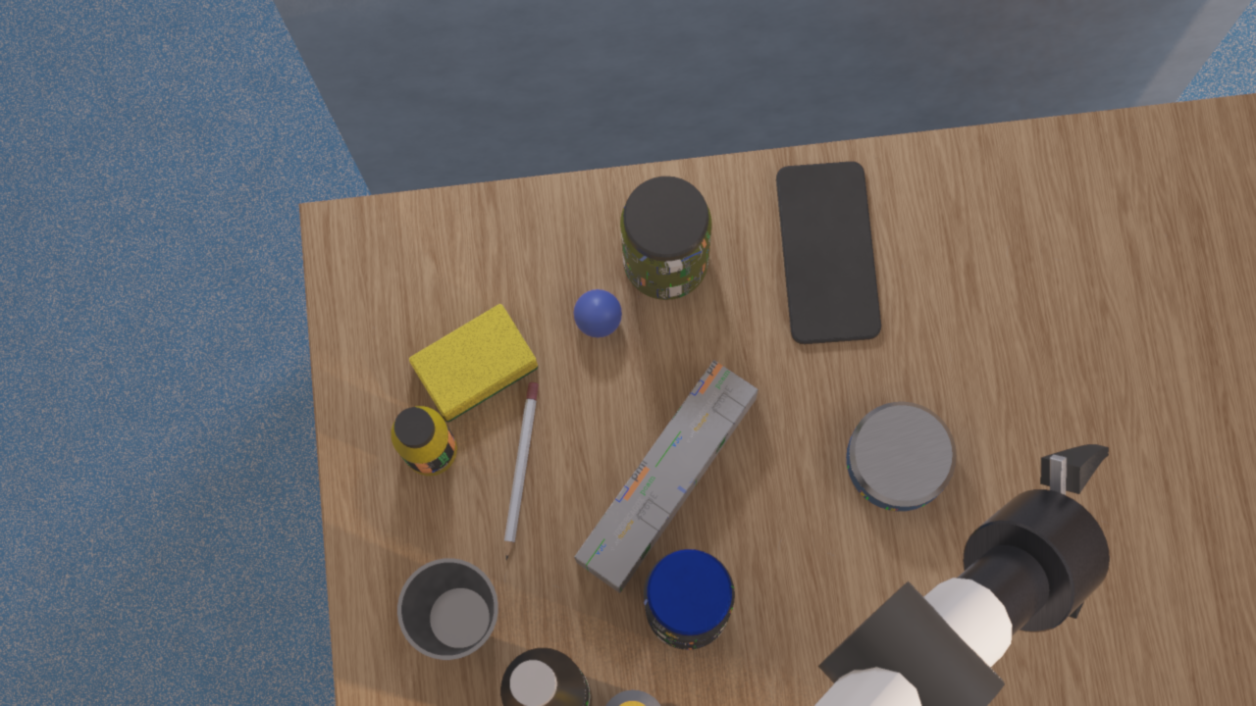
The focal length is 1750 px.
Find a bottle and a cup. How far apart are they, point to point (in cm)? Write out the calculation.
Bottle: pixel (424, 440), depth: about 133.2 cm
Cup: pixel (447, 609), depth: about 139.5 cm
Gap in the image plane: about 13.9 cm
Depth gap = 139.5 - 133.2 = 6.3 cm
Total distance = sqrt(gap in the image plane^2 + depth gap^2) = sqrt(13.9^2 + 6.3^2) = 15.3 cm
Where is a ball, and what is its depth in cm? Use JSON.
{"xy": [598, 313], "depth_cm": 141.4}
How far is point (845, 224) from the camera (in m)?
1.46
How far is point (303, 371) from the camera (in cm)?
237.9
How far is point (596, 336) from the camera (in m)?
1.43
